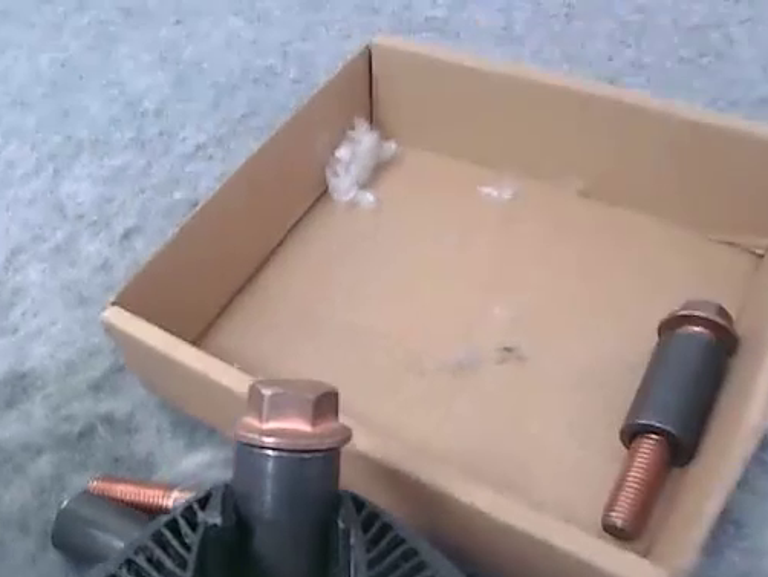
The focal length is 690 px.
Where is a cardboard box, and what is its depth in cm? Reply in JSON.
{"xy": [461, 522], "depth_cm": 15.5}
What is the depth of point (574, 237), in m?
0.242
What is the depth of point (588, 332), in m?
0.218
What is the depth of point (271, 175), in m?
0.239
